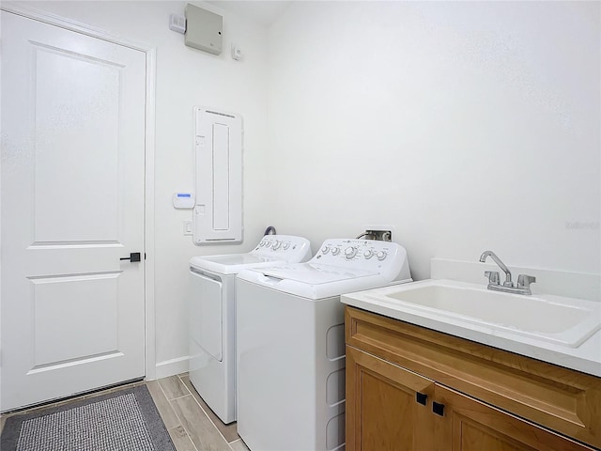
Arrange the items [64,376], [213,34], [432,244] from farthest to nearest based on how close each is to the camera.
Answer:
[213,34] > [64,376] > [432,244]

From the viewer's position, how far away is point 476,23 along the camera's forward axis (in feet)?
4.66

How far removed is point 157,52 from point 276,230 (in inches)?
63.5

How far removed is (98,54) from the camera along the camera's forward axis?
84.0 inches

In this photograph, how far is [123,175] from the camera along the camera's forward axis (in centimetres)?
222

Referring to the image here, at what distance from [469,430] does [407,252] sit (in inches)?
38.6

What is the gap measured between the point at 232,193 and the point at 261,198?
29 cm

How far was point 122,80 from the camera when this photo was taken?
221 centimetres

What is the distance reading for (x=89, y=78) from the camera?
2.11m

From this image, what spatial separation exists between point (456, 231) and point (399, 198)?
1.19ft

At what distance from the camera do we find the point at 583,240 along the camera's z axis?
3.74ft

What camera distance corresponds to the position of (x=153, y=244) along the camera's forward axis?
231 centimetres

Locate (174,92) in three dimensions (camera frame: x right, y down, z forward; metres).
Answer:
(-0.94, -0.99, 2.40)

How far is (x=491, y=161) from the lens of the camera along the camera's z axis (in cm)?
138

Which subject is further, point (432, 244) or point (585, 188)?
point (432, 244)

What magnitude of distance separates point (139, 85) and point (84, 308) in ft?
5.13

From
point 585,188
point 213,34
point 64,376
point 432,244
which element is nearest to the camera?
point 585,188

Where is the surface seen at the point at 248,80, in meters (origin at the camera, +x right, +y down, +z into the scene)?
(-0.45, -1.25, 2.78)

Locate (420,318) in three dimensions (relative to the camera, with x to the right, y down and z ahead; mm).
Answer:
(352, 272, 947)

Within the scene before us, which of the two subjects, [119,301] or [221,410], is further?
[119,301]

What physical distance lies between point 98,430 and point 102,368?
51 centimetres

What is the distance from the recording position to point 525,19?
4.17 feet

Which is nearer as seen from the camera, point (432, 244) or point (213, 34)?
point (432, 244)
